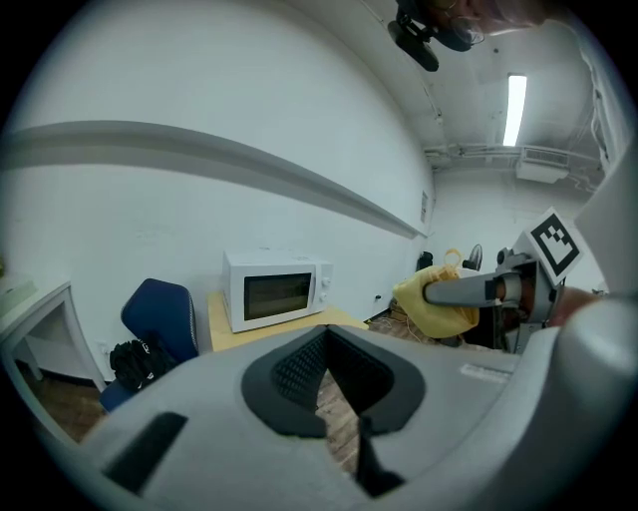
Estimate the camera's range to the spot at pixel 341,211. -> 50.5 inches
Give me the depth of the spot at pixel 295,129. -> 27.8 inches
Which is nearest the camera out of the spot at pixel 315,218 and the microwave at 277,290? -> the microwave at 277,290
